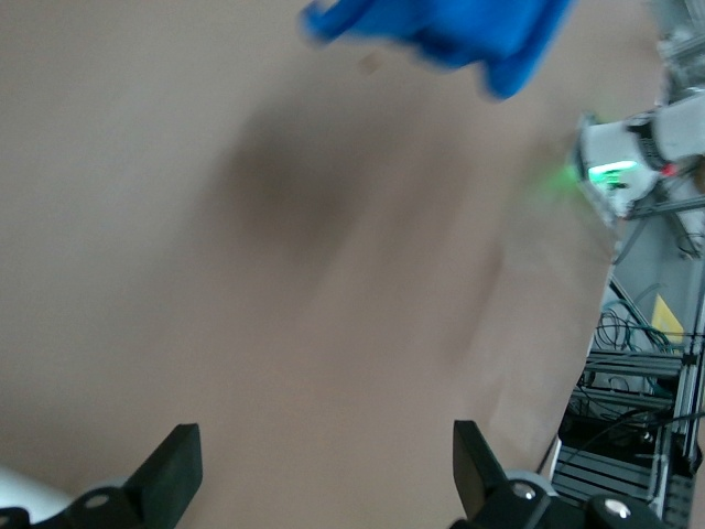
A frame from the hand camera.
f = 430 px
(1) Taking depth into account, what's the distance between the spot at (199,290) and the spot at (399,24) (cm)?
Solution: 33.4 centimeters.
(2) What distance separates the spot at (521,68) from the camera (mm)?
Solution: 356 millimeters.
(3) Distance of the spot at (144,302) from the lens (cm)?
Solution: 44.6 centimeters.
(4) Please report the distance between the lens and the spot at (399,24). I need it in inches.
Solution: 12.4 inches.
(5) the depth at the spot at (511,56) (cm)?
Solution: 34.6 centimeters.
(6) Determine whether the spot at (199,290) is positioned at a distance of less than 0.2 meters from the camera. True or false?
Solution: False.
